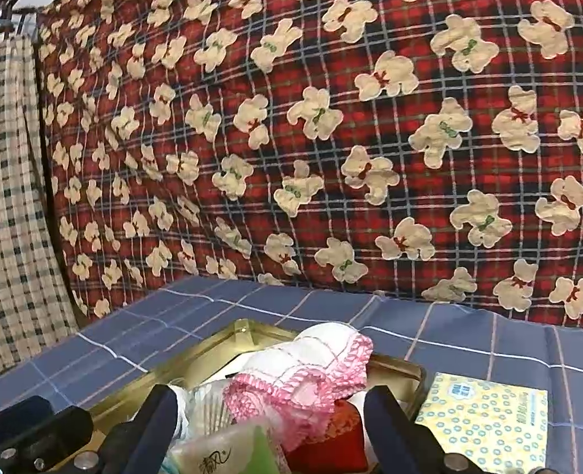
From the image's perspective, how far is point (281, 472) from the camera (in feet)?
0.415

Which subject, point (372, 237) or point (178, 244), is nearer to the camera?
point (372, 237)

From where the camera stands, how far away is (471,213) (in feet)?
1.225

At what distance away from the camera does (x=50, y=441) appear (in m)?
0.090

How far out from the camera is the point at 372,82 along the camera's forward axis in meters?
0.379

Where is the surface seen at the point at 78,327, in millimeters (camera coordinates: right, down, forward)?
(-620, 240, 850)

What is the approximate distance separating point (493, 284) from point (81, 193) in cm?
89.4

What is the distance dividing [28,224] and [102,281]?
0.282 metres

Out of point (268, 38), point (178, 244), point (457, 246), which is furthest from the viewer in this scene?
point (178, 244)

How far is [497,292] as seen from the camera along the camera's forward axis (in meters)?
0.389

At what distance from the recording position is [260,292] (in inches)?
21.14

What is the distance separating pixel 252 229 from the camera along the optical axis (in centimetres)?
53.8

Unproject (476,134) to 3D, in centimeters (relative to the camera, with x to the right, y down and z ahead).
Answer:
(20.7, -12.3, 34.2)

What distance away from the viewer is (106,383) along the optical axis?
32.2cm

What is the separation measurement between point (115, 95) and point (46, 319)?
65.4cm

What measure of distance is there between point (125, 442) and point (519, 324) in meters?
0.433

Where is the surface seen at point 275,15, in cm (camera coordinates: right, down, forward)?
(-1.6, -31.7, 42.0)

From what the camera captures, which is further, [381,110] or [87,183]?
[87,183]

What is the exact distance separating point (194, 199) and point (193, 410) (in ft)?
1.313

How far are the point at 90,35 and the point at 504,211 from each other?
0.852 m

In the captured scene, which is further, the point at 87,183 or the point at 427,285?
the point at 87,183

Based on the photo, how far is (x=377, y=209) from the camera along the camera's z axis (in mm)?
430

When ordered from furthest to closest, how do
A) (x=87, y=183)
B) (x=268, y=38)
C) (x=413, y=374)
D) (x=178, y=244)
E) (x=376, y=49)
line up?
(x=87, y=183)
(x=178, y=244)
(x=268, y=38)
(x=376, y=49)
(x=413, y=374)
